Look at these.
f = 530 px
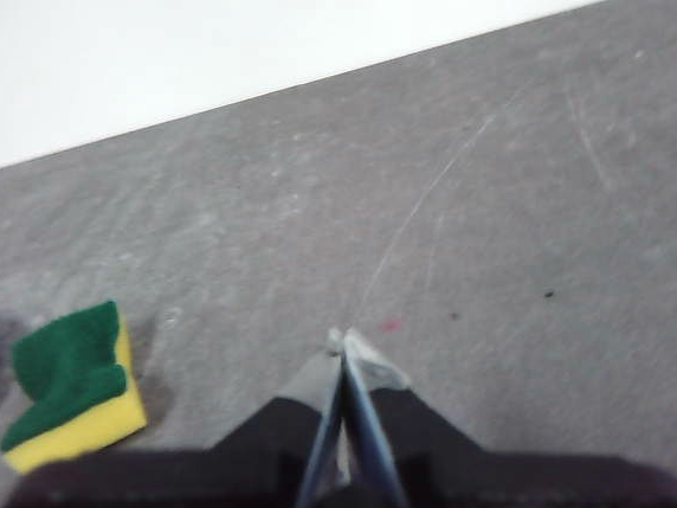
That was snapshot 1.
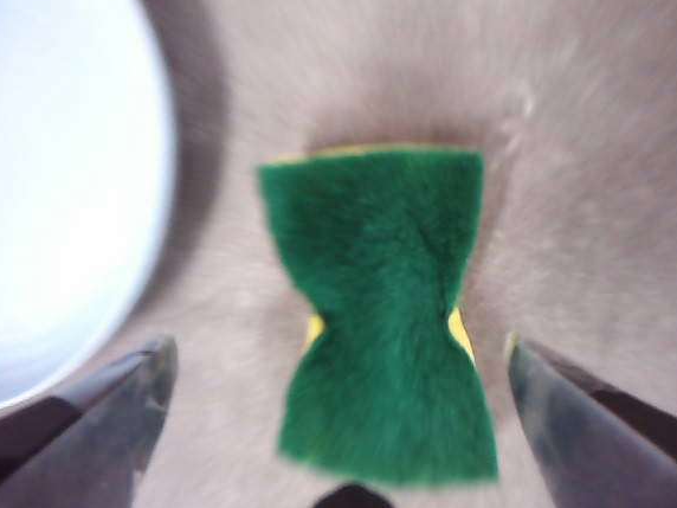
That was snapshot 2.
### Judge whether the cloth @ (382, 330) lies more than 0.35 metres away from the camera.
no

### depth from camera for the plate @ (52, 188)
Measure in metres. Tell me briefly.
Estimated at 0.207 metres.

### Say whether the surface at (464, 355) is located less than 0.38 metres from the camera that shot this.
yes

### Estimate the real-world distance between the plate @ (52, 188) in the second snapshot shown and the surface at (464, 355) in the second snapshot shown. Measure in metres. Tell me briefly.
About 0.164 metres apart.

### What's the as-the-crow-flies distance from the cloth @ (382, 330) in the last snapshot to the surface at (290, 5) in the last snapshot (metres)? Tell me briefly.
0.118 metres

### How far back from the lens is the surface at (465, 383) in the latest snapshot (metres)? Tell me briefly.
0.157 metres.

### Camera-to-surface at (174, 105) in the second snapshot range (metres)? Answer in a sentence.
The depth is 0.200 metres.

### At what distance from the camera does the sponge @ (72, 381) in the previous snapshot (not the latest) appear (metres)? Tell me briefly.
Looks like 0.292 metres.

